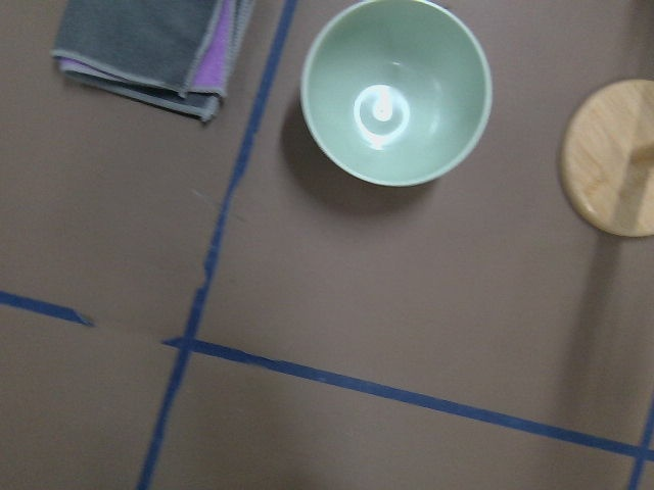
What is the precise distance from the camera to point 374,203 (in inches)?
15.12

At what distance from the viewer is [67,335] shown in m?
0.364

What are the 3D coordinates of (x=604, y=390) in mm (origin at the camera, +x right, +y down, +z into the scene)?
(234, 125, 400)

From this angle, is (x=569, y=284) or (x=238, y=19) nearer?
(x=238, y=19)

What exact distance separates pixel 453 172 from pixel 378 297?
12.0cm

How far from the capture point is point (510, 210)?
393mm

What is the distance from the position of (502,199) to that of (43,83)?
1.232ft

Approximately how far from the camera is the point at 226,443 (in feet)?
1.226

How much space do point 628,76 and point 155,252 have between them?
0.422 meters

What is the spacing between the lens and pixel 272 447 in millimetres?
377

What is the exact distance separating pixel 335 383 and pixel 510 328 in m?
0.152

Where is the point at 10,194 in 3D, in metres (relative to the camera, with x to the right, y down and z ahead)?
(-0.242, -0.037, 0.360)

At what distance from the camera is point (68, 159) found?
0.365m

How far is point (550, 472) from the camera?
396 mm

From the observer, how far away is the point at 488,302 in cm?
39.1

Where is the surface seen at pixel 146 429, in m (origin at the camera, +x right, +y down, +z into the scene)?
(-0.142, 0.145, 0.369)

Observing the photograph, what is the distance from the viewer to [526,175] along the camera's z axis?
0.394 m

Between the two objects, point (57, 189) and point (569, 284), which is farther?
point (569, 284)

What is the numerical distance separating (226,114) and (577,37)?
0.302 m

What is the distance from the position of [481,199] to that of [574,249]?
91 mm
